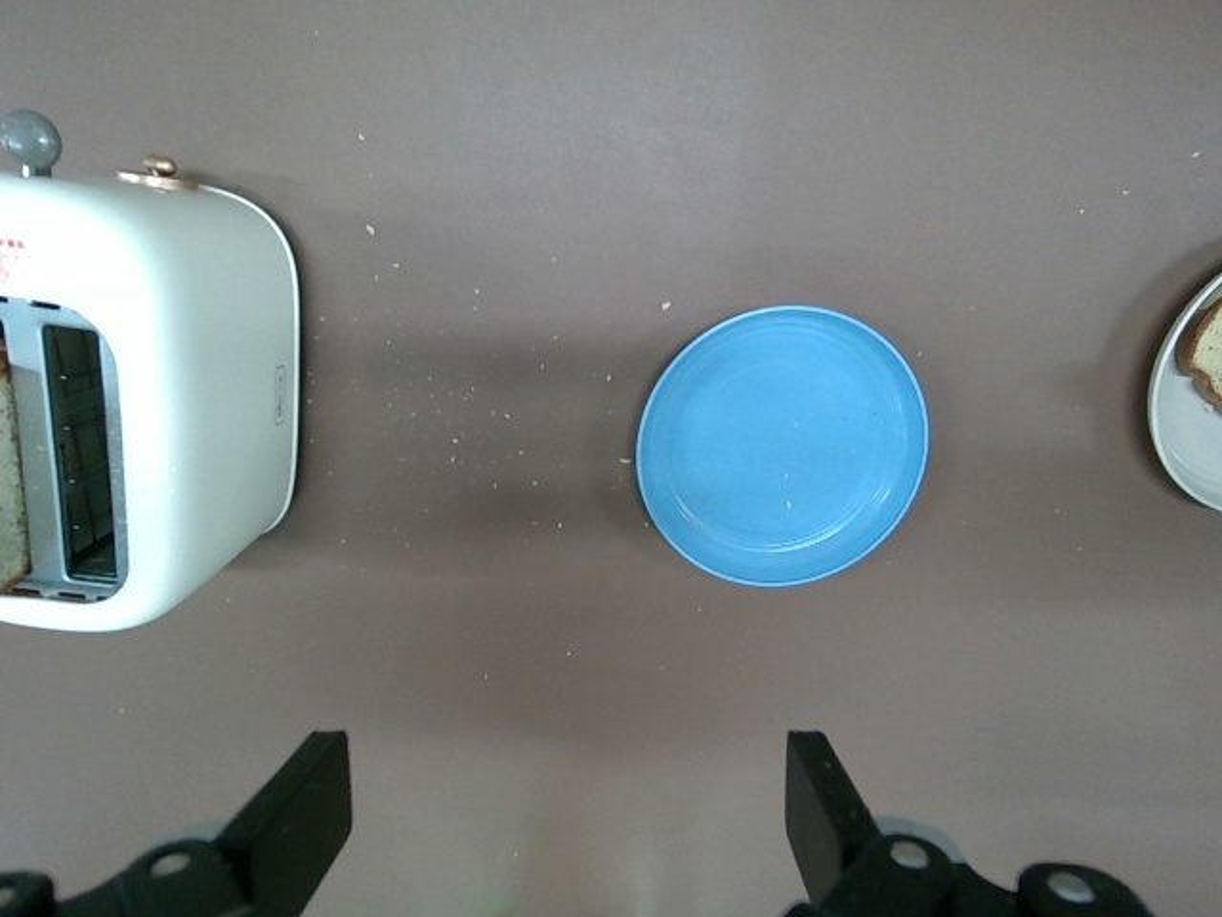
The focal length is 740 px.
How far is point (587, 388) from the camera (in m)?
0.51
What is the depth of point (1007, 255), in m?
0.49
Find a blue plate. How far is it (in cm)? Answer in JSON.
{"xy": [783, 444], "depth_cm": 52.0}
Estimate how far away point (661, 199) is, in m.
0.47
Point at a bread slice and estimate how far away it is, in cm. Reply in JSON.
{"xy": [14, 543], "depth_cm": 35.8}
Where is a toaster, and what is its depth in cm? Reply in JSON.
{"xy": [149, 325], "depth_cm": 33.4}
